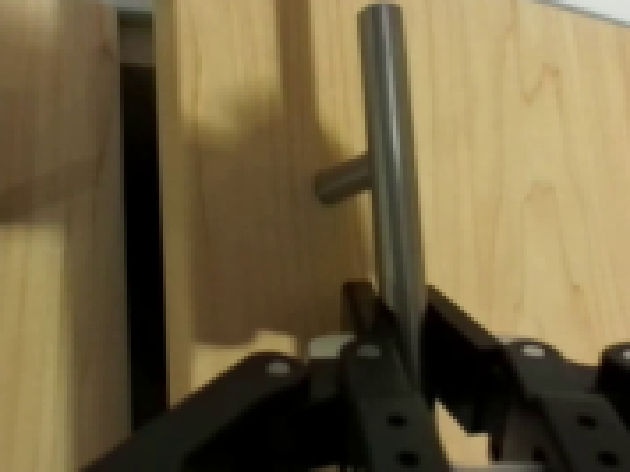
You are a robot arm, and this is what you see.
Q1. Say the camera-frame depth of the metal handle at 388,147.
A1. 6.2 inches

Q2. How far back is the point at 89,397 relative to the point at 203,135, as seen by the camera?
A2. 1.0 inches

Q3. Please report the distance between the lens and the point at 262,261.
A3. 6.9 inches

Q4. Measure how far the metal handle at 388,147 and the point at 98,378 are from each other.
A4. 4.7 inches

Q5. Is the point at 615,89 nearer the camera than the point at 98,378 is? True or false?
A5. false

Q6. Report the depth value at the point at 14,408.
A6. 7.5 inches

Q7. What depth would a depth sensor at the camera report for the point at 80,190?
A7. 8.2 inches

